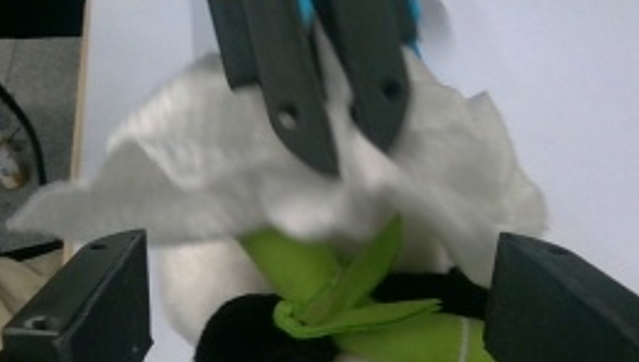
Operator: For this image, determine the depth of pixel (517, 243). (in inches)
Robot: 3.8
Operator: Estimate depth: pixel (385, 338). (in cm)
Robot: 14.1
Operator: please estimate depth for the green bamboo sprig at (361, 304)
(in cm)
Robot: 14.6
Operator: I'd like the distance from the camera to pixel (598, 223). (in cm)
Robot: 29.4
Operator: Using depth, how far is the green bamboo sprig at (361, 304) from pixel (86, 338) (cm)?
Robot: 9.1
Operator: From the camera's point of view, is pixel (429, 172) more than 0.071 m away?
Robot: yes
